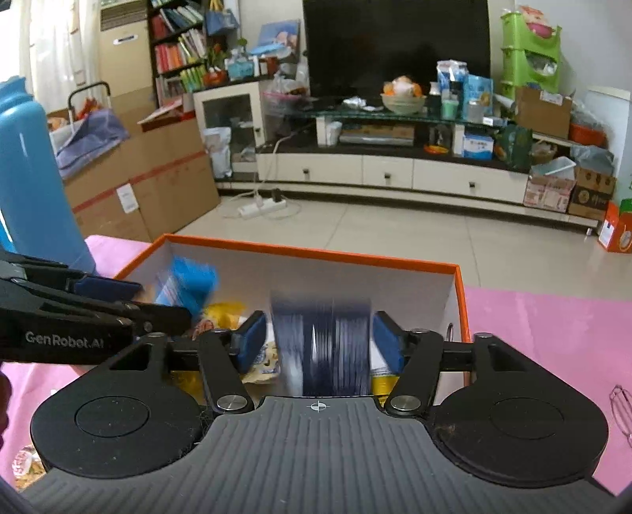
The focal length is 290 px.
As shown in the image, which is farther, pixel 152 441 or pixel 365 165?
pixel 365 165

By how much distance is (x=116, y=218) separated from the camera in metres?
1.134

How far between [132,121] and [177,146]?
2.733 feet

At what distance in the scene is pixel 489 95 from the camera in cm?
108.3

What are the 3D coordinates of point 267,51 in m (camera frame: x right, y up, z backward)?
(-0.357, 1.277, -1.543)

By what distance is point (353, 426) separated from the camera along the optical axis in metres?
0.052

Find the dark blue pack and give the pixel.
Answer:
[322, 344]

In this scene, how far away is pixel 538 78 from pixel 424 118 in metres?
0.743

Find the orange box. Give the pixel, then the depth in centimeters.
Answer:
[316,253], 23.4 centimeters

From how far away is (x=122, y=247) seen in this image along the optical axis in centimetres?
46.9

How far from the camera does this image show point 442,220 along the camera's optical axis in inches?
50.75

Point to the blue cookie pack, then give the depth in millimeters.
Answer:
(190, 285), 171 millimeters

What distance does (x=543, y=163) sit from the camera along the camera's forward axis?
42.51 inches

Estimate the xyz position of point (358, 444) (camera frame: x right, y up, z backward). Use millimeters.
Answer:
(7, -37, -47)

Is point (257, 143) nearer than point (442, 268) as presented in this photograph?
No

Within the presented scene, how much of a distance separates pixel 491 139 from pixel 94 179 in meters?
1.804

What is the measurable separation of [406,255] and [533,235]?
2.222 ft

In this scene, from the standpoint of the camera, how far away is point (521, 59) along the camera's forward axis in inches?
40.08

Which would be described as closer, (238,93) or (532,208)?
(532,208)

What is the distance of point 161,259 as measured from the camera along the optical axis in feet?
0.901
